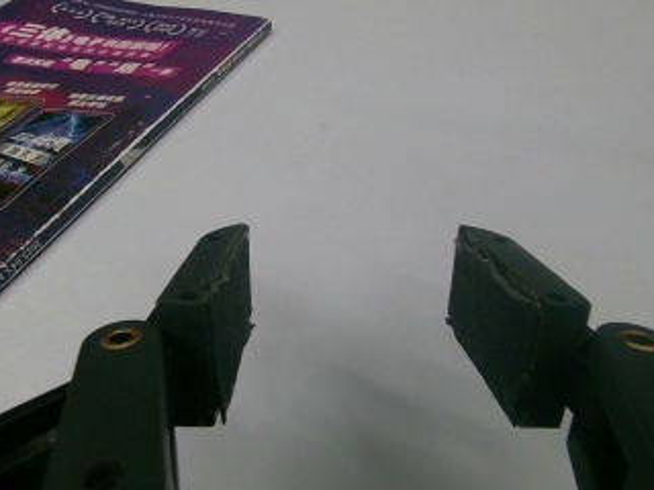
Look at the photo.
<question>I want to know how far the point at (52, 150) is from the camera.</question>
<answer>It's roughly 19.6 centimeters from the lens.</answer>
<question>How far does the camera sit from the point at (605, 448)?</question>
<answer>About 6.4 centimeters from the camera.</answer>
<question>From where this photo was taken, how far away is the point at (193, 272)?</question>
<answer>About 8.0 centimeters.</answer>
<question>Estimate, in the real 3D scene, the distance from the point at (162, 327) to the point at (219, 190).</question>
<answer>About 12.0 centimeters apart.</answer>
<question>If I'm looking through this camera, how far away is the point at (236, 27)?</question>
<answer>About 27.2 centimeters.</answer>
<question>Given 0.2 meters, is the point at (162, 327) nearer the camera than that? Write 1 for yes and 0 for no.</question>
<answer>1</answer>
